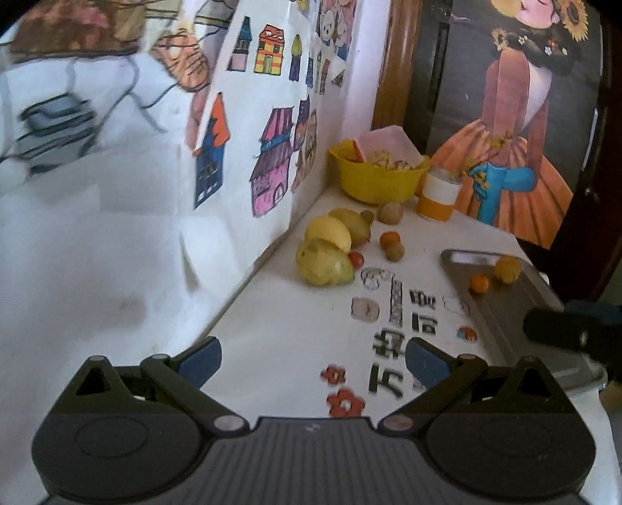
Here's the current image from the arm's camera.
Distance of the point at 457,450 from the lens? Roughly is fine. Write numbers in words.
Two inches
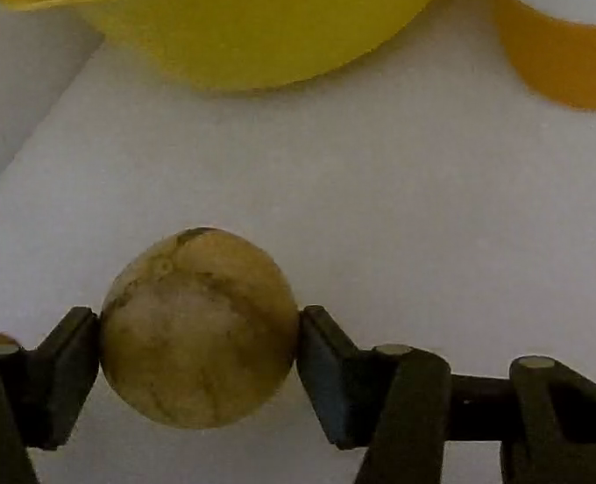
Distance of the point at 358,377 from the lens? Roughly is fine. Write numbers in words.
Four inches
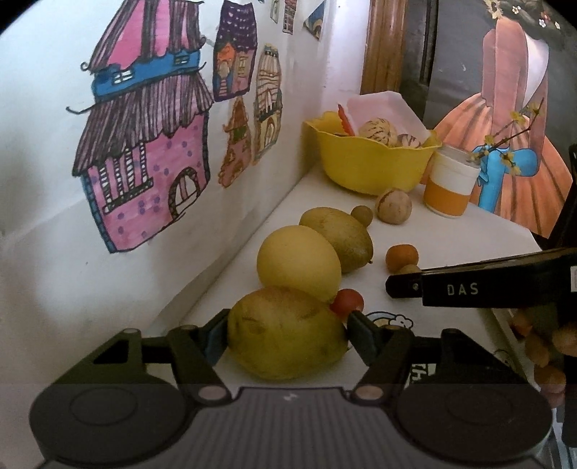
Distance of the point at 304,288 from the lens? Roughly is fine. Write numbers in words.
Seven inches
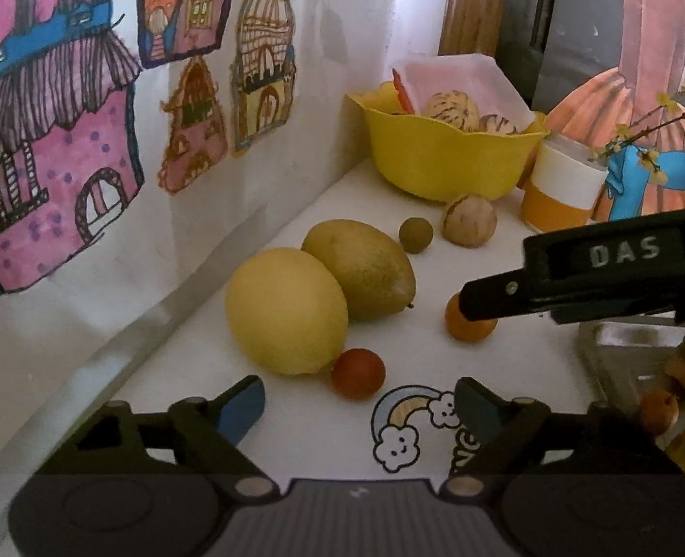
Distance of the point at 89,217 from the lens? Roughly is fine. Write numbers in words.
Four inches
